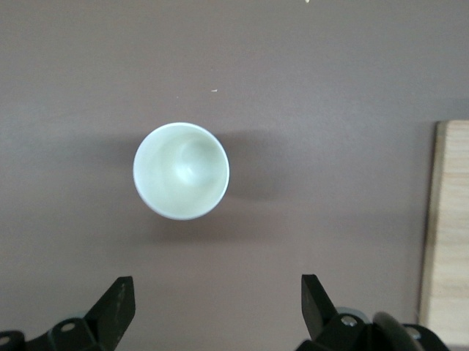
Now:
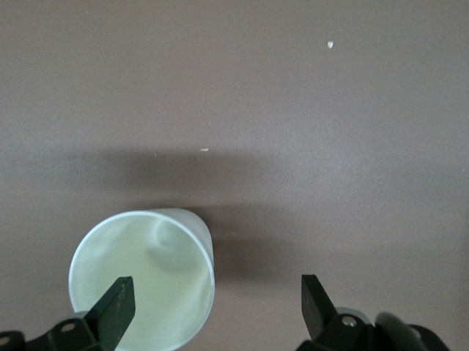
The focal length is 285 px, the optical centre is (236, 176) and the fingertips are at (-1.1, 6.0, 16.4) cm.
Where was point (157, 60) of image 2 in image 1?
[172, 20]
